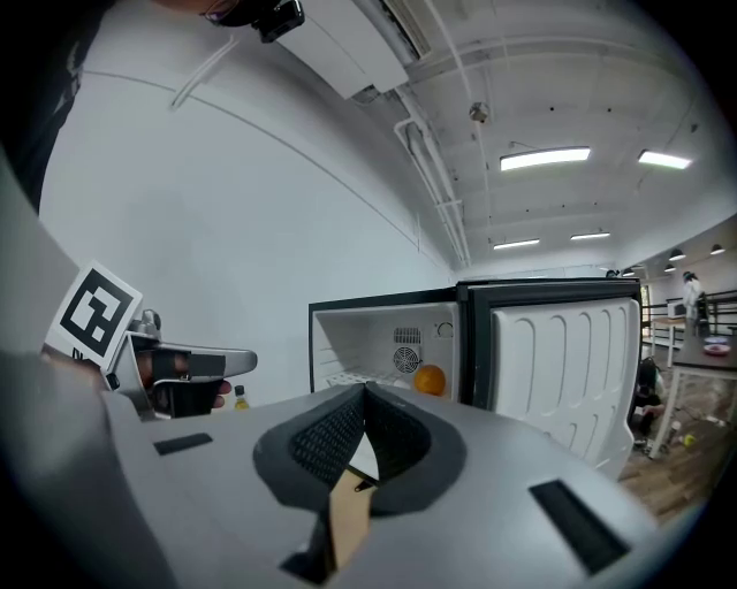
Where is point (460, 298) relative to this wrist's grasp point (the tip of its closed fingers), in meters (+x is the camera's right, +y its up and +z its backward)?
(0.120, 0.050, -0.093)

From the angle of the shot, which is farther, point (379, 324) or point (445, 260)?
point (445, 260)

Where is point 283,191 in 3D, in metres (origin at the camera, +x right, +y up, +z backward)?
(-0.400, 0.494, -0.702)

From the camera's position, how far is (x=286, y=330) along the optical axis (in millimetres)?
682

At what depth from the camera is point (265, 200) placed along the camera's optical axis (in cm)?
62.8

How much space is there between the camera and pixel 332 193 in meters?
0.968

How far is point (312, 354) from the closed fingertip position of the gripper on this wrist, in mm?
384

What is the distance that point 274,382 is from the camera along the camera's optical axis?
61.0 cm

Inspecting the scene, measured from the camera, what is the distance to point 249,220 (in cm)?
57.4

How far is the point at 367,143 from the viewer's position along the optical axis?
136.4cm

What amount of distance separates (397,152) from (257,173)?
6.966 ft

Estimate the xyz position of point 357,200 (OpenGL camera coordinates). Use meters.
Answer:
(-0.081, 0.699, -1.180)

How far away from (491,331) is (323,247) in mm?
859

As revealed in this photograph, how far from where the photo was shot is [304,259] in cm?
78.9

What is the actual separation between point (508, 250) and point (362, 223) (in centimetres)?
434.6

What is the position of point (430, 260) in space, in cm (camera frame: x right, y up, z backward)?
(98.0, 56.4, -265.7)

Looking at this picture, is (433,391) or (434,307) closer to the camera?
(434,307)

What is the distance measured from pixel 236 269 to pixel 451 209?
263.6 centimetres

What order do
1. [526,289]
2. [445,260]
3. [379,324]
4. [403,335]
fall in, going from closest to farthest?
[526,289] → [403,335] → [379,324] → [445,260]

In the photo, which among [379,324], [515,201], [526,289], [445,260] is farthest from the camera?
[445,260]

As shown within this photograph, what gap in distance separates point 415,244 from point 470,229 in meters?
2.486

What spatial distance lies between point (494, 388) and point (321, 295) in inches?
31.61

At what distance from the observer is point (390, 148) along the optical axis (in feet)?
5.810

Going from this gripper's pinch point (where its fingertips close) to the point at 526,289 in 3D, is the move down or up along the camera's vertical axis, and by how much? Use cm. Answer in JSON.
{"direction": "up", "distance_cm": 6.1}

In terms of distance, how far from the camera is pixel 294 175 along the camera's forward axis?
74.6 cm

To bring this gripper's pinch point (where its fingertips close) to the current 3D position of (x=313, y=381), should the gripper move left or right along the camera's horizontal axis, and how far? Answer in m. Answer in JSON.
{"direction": "left", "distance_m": 0.143}
